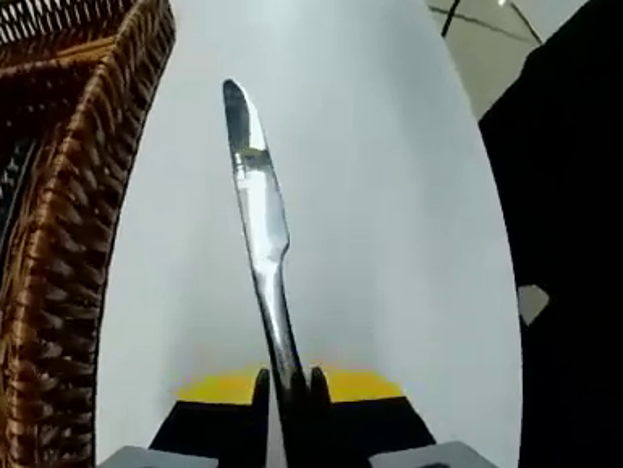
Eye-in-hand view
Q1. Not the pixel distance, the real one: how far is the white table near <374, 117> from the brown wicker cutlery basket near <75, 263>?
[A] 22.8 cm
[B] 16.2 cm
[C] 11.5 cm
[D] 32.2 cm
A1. B

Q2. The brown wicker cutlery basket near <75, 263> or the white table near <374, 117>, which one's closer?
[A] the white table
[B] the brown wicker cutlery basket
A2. B

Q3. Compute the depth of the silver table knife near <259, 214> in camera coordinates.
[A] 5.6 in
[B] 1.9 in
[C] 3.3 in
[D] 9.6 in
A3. A

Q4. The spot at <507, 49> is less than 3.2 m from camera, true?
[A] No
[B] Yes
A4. B

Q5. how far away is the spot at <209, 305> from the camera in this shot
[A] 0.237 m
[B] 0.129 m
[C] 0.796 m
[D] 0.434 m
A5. B

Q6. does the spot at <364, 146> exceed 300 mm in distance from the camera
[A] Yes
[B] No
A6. B

